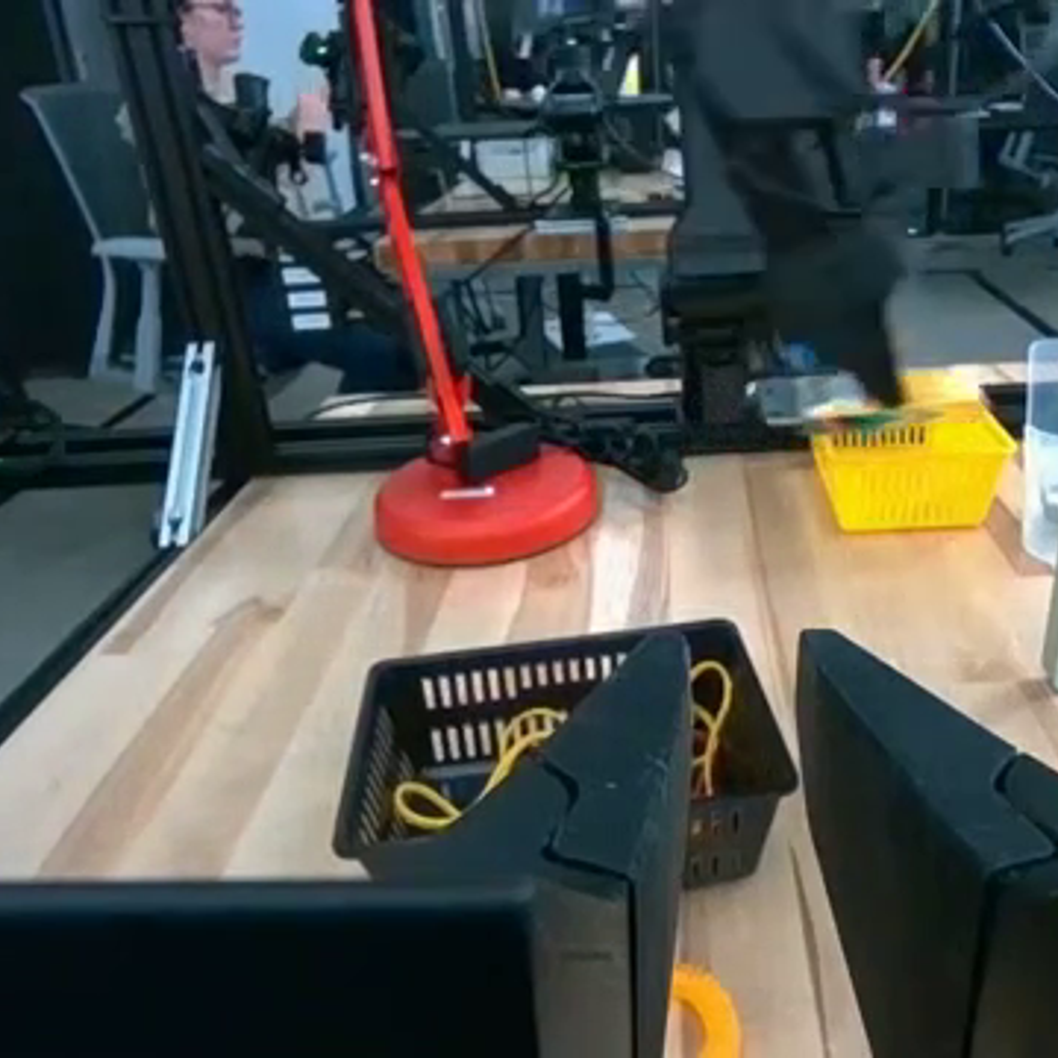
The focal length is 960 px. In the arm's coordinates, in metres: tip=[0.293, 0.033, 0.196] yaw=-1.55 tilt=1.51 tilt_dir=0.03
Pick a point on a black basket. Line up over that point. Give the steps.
Black basket: at (442, 695)
Where the gripper would land: below the picture
Error right in the picture ≈ -0.122 m
Error up in the picture ≈ 0.247 m
Picture right, in the arm's axes = (cos(yaw), sin(yaw)) = (cos(-1.55), sin(-1.55)) = (0.021, -1.000)
Picture up, in the arm's axes = (-sin(yaw), cos(yaw)) = (1.000, 0.021)
Move = error right × picture right + error up × picture up = -0.122 × (0.021, -1.000) + 0.247 × (1.000, 0.021) = (0.244, 0.127) m
Target = tip + move = (0.293, 0.033) + (0.244, 0.127) = (0.537, 0.160) m
Length of the move = √(0.244² + 0.127²) = 0.275 m
Lined up before the move (within 0.02 m)? 0.275 ≥ 0.02, so no
